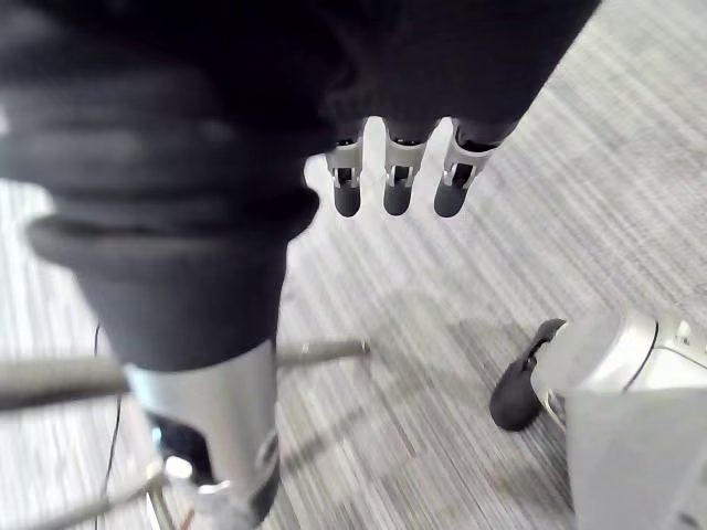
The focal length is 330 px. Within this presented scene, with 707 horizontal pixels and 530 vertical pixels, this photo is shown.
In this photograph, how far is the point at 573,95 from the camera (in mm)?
553

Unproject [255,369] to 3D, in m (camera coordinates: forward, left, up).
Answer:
(0.084, 0.022, -0.023)

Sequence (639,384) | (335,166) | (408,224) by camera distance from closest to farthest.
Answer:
(335,166) → (639,384) → (408,224)

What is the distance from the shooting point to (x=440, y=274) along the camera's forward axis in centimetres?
59.1

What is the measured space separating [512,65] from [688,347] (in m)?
0.264

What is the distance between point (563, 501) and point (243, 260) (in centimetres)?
62.2

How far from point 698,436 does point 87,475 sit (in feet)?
4.065

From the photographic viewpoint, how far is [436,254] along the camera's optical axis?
0.599 meters

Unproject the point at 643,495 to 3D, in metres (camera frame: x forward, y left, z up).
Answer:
(0.182, -0.167, -0.121)

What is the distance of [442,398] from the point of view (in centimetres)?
56.0

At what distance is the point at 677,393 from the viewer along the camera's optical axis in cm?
19.1

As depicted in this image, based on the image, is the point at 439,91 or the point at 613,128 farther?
the point at 613,128

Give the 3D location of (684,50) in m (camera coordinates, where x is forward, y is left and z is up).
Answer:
(0.494, -0.525, 0.353)

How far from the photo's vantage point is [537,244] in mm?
541

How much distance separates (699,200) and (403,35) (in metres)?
0.650

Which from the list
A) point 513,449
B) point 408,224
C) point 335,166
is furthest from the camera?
point 408,224

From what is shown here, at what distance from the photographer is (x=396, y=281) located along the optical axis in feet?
2.036

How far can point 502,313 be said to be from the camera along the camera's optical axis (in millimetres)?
545

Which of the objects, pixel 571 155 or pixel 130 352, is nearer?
pixel 130 352

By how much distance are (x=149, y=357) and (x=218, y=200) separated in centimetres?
4.1

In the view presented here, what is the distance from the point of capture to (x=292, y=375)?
67.5cm

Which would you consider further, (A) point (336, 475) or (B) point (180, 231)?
(A) point (336, 475)

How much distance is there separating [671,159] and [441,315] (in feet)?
1.340
